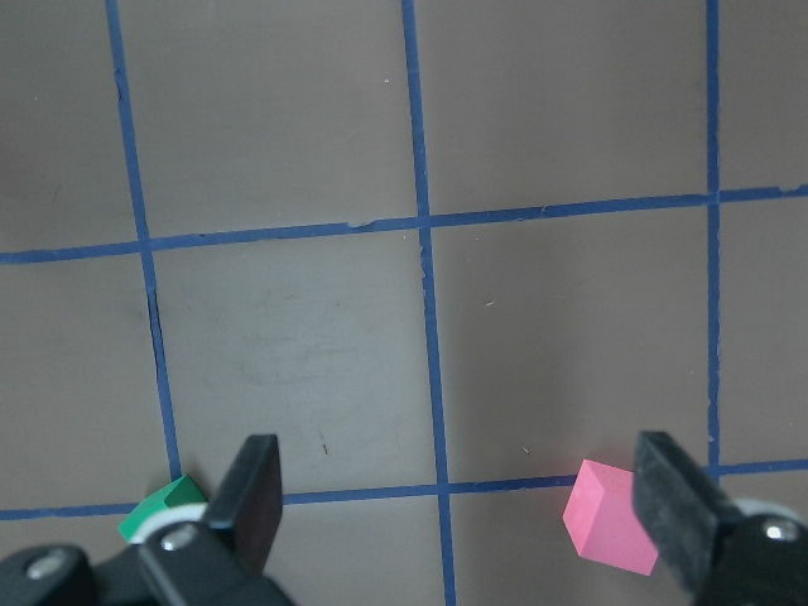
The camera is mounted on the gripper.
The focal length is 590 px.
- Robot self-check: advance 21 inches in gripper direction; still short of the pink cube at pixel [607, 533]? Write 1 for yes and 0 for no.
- 0
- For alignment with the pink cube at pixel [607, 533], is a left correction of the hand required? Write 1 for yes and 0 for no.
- 0
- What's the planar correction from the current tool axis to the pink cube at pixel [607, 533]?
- right: 5.2 inches, down: 7.9 inches
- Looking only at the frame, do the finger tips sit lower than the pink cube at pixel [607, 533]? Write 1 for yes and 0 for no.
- 0
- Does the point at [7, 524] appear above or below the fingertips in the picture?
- below
